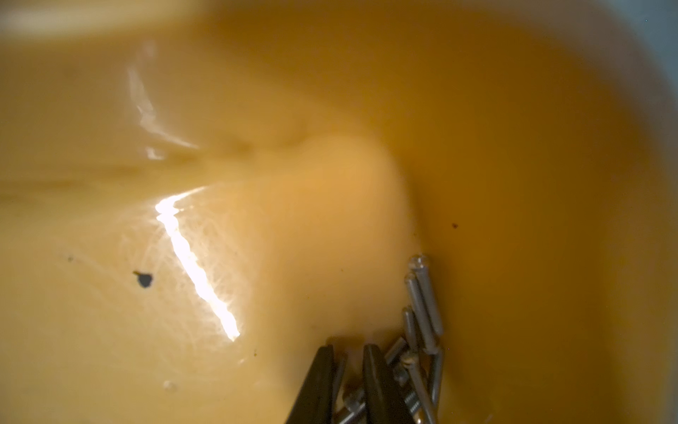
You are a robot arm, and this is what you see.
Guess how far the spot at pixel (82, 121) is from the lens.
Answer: 6.2 cm
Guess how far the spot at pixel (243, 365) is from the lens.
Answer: 9.5 cm
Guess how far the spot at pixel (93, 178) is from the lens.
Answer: 7.2 cm
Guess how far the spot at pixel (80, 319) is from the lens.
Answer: 8.1 cm
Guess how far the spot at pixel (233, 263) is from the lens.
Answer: 8.6 cm
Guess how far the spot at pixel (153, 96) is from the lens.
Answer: 6.0 cm
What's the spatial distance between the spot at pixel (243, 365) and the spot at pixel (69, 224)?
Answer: 7.3 cm
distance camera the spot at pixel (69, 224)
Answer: 7.4 cm
